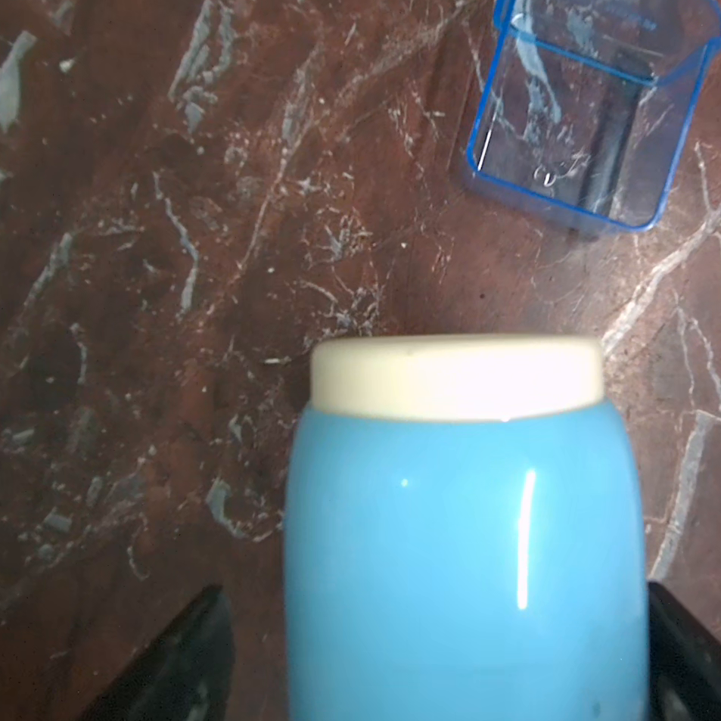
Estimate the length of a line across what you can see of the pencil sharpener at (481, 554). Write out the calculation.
True size: about 5.1 cm
Opposite edges: (285, 554), (644, 554)
Size in the image = 644 - 285 = 359 px
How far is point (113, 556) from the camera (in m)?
0.14
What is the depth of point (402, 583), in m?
0.06
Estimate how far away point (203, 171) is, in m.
0.14
